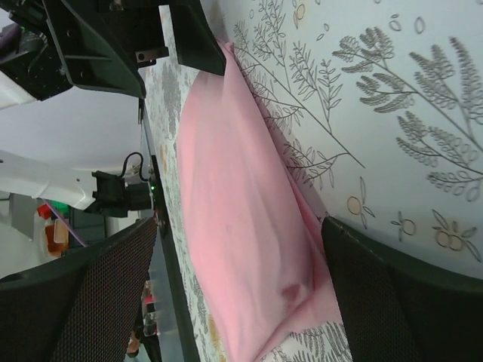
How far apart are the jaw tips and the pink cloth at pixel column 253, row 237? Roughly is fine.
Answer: About 0.04 m.
